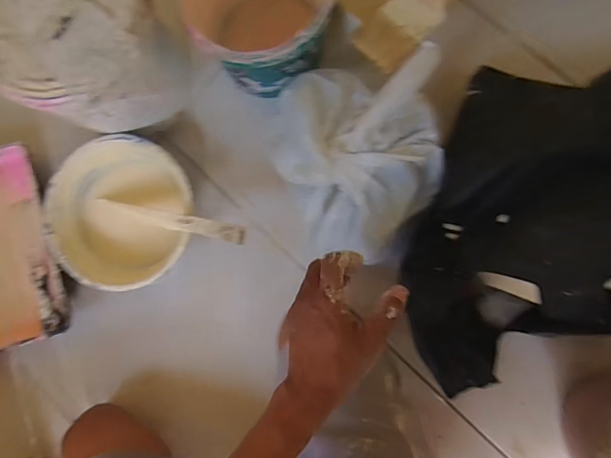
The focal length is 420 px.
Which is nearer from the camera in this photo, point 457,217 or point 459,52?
point 457,217

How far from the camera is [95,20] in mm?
373

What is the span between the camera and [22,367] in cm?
54.3

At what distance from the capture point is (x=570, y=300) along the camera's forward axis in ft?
1.235

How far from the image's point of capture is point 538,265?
401 millimetres

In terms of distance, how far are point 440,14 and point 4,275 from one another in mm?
708

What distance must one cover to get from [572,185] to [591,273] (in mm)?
77

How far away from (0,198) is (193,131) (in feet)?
1.041

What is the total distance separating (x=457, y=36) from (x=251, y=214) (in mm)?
363

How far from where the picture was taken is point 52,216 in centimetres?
53.4

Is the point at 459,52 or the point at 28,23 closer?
the point at 28,23

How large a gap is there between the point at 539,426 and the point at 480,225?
303 mm

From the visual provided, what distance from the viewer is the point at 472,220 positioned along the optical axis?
1.472 ft

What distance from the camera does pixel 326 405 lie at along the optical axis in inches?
12.85

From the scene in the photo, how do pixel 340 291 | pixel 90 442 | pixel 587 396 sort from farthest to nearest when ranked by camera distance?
1. pixel 587 396
2. pixel 90 442
3. pixel 340 291

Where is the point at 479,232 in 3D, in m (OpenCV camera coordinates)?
(0.175, 0.003, 0.442)

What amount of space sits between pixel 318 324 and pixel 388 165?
19.2cm

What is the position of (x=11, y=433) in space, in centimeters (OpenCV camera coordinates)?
(-43.0, 29.9, 57.3)

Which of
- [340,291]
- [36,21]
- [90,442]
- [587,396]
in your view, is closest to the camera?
[340,291]

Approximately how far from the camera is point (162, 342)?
0.633m

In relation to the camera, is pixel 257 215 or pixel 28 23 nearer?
pixel 28 23

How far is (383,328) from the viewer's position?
35.5 centimetres

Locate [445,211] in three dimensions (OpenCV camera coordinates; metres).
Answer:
(0.150, -0.019, 0.469)
